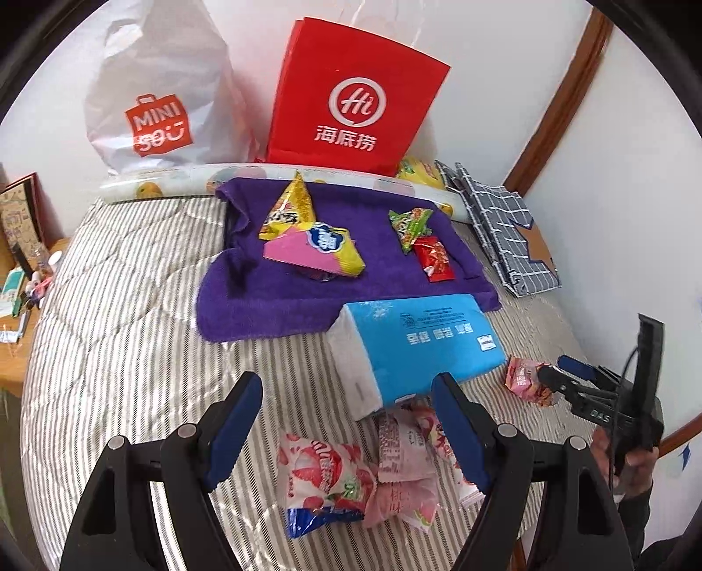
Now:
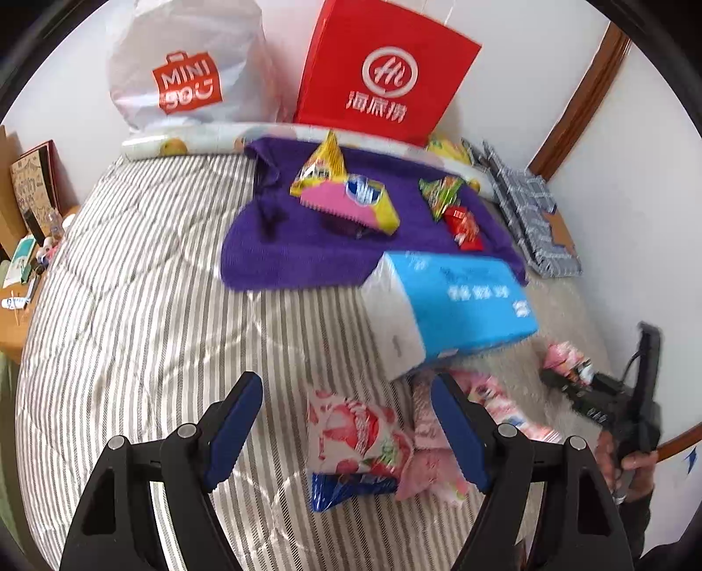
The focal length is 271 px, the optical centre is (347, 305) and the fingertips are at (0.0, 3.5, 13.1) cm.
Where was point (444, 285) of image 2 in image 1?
[404, 330]
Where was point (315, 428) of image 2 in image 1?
[285, 469]
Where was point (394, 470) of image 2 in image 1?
[357, 504]
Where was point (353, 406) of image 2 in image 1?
[319, 448]
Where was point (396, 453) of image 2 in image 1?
[358, 489]
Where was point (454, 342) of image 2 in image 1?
[412, 387]
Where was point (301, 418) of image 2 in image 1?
[274, 458]
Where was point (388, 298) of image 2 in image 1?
[349, 347]
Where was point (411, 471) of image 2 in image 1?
[376, 502]
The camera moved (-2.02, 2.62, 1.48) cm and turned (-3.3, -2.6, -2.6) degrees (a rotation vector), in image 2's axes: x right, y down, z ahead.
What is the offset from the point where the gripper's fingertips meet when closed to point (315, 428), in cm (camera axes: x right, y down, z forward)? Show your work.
Match in image 1: (285, 469)
Lens distortion: too large to triangulate
Depth ≈ 14.6 cm
Right of the camera ≈ -1.8 cm
Down from the camera ≈ 7.2 cm
Offset = (right, down, depth) − fingertips = (-1.8, 7.2, 14.6) − (0.0, 3.5, 13.1) = (-1.8, 3.7, 1.5) cm
Would the fingertips close on that exact spot? no
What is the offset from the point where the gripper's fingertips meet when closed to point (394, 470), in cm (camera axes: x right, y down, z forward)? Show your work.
Match in image 1: (357, 504)
Lens distortion: too large to triangulate
Depth ≈ 13.6 cm
Right of the camera ≈ 2.8 cm
Down from the camera ≈ 9.7 cm
Offset = (right, down, depth) − fingertips = (2.8, 9.7, 13.6) − (0.0, 3.5, 13.1) = (2.8, 6.2, 0.5) cm
Would the fingertips close on that exact spot? no
